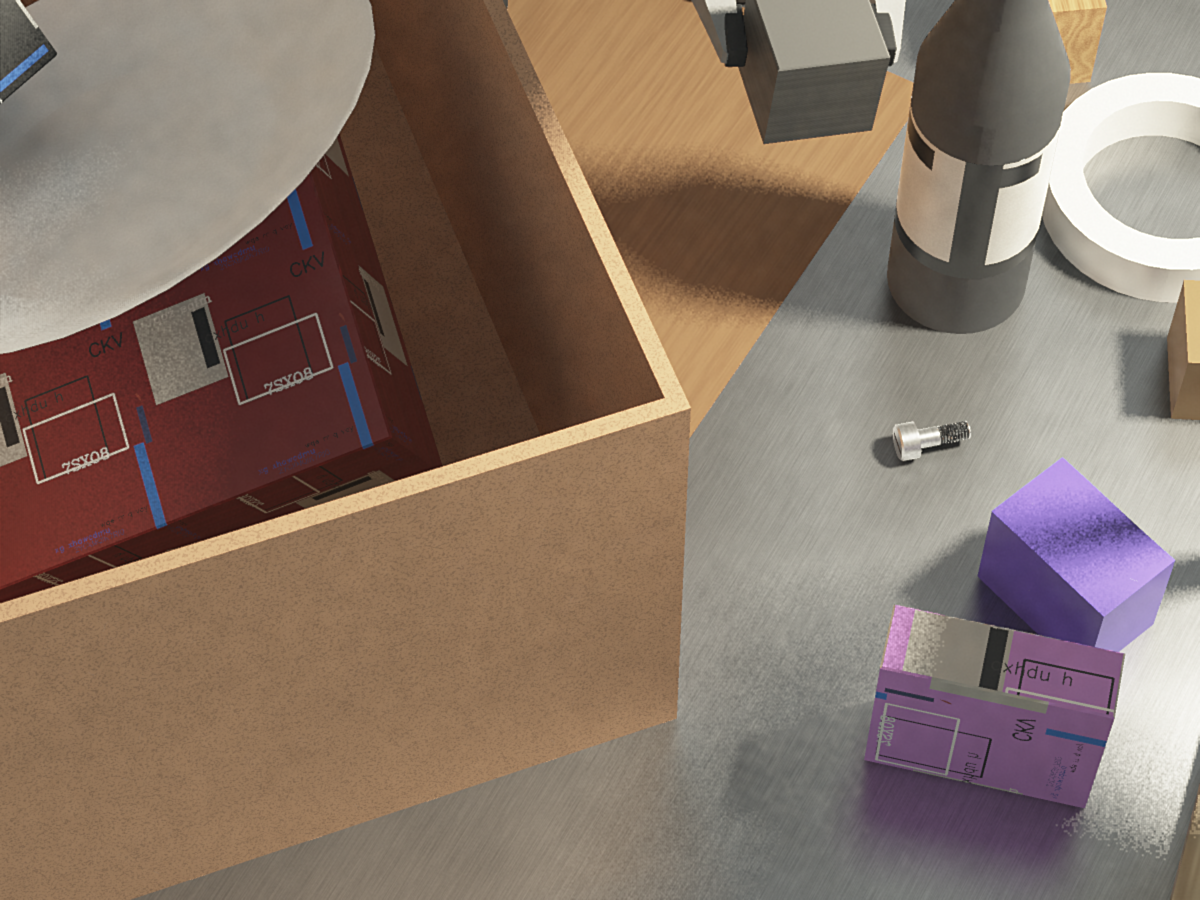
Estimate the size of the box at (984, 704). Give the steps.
Physical span ~ 8.6 cm
Edge pixels: (877, 682), (1109, 731)
Span in pixels = sqrt((1109 - 877)**2 + (731 - 682)**2) = 237 px
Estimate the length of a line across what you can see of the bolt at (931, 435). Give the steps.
Physical span ~ 3.3 cm
Edge pixels: (894, 443), (969, 428)
Span in pixels = sqrt((969 - 894)**2 + (443 - 428)**2) = 76 px
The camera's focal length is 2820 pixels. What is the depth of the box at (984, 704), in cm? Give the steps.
Distance from the camera = focal length * physical span / span in pixels = 2820 * 8.6 / 237 = 102.3 cm
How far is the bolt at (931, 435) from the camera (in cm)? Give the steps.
Distance from the camera = focal length * physical span / span in pixels = 2820 * 3.3 / 76 = 122.4 cm
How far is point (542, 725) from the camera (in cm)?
106.3
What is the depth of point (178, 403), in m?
1.049
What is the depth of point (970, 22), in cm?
106.1
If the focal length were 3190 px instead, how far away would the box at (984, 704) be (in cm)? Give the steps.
Distance from the camera = focal length * physical span / span in pixels = 3190 * 8.6 / 237 = 115.8 cm
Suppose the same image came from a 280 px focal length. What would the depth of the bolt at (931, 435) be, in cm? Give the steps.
Distance from the camera = focal length * physical span / span in pixels = 280 * 3.3 / 76 = 12.2 cm
